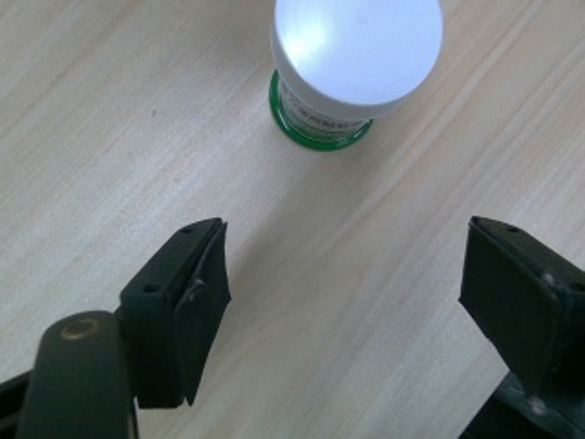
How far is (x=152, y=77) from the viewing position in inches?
5.39

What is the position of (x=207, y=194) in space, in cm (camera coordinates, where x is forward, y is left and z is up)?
(13.8, 2.9, 0.9)

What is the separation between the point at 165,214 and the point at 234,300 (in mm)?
38

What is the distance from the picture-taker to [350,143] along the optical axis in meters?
0.141

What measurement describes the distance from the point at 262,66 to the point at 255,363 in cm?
10.4

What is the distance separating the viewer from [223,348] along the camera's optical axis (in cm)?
13.6

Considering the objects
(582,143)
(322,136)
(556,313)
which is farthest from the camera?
(582,143)

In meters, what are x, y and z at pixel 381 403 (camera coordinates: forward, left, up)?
(0.141, -0.032, -0.066)

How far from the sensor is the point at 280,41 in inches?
3.51

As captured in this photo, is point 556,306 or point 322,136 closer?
point 556,306

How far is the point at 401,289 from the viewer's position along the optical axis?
0.143 metres

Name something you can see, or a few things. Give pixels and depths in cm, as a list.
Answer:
- jar (355, 63): 9.1 cm

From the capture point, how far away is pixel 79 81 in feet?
0.440

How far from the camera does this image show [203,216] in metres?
0.137

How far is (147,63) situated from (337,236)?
8.9 centimetres

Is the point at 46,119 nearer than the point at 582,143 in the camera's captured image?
Yes

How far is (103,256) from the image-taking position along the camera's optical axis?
13.3 cm

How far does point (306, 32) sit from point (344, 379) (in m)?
0.112
